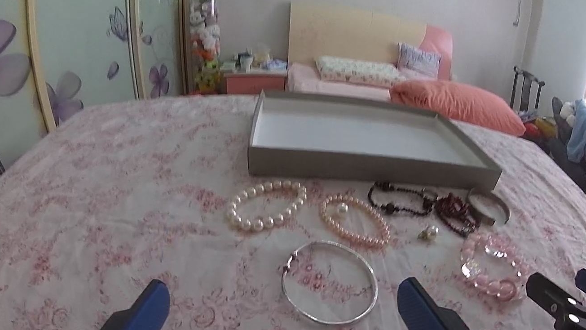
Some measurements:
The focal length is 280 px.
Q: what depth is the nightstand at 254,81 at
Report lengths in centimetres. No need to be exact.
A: ~190 cm
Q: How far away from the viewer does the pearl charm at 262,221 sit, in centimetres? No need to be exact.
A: ~23 cm
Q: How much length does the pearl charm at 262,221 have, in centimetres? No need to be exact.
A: ~8 cm
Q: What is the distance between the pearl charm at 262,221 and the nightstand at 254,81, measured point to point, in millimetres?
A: ~1918 mm
